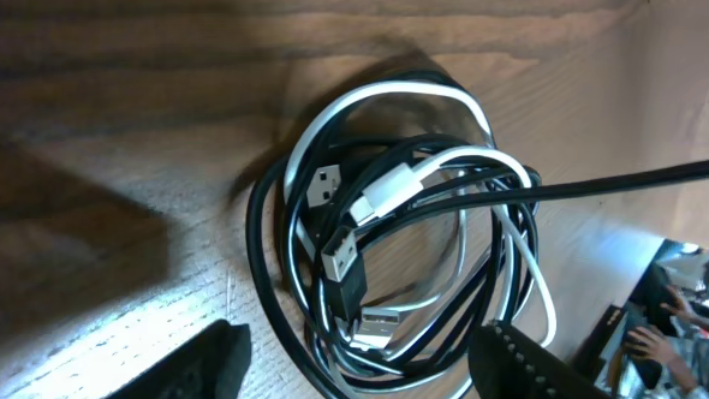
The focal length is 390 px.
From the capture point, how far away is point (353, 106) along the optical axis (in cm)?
12.7

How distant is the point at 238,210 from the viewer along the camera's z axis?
0.11 m

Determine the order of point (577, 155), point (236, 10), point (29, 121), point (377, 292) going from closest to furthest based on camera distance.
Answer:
point (29, 121) → point (236, 10) → point (377, 292) → point (577, 155)

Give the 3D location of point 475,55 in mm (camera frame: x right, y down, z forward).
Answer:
(54, -64, 173)

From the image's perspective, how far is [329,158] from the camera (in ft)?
0.42

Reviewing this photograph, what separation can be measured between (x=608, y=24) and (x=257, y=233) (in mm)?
292

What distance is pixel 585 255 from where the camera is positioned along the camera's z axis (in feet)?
1.25

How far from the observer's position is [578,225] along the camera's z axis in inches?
13.42

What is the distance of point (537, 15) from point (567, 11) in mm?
38

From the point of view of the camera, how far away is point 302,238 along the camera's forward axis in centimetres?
12.5

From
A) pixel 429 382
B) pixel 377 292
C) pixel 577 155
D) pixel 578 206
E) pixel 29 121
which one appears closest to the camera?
pixel 29 121

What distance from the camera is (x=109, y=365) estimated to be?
10.0 centimetres

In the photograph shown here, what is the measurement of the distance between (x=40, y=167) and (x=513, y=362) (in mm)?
104

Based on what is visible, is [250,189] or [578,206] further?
[578,206]

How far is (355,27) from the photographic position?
0.411 feet

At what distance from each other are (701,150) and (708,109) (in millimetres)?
73

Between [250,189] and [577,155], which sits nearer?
[250,189]

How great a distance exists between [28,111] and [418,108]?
12.1 centimetres

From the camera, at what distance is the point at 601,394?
6.0 cm

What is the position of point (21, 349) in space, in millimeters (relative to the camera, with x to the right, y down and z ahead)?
(-74, 33, 86)

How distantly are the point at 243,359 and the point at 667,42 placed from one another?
0.50 m

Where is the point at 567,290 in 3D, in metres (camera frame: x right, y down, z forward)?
(0.206, 0.088, 0.370)
